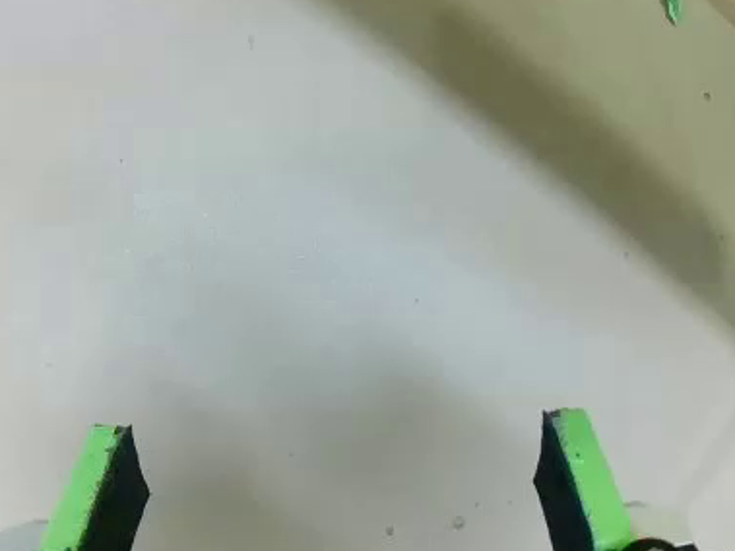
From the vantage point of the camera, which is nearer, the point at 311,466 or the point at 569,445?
the point at 569,445

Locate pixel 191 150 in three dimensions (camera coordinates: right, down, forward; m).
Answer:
(-0.062, -0.044, 0.239)

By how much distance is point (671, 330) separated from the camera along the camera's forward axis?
269mm

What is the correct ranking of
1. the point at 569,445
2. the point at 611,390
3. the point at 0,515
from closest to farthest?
the point at 569,445, the point at 0,515, the point at 611,390

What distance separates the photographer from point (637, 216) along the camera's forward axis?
10.56 inches

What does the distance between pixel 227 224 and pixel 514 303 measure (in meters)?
0.109

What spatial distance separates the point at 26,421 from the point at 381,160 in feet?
0.524

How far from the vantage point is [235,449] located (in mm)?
239

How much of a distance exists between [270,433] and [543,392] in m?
0.103

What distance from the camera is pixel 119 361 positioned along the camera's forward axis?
0.232 metres

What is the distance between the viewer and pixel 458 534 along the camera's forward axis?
25.1 centimetres

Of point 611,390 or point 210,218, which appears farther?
point 611,390

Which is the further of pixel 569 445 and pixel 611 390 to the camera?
pixel 611 390

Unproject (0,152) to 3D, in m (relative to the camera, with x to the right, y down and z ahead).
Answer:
(-0.132, -0.044, 0.227)

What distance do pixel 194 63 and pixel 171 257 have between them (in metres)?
0.071

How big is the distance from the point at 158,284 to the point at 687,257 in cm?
20.9

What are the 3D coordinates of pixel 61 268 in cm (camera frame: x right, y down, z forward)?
(-10.7, -0.2, 23.0)

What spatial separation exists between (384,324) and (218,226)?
0.068 metres

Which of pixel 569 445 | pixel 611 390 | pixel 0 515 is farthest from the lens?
pixel 611 390

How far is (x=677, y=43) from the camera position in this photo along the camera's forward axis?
0.276 m

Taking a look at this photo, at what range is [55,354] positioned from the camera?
0.229 meters

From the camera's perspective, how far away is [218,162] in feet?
0.790

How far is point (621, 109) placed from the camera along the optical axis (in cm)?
26.9
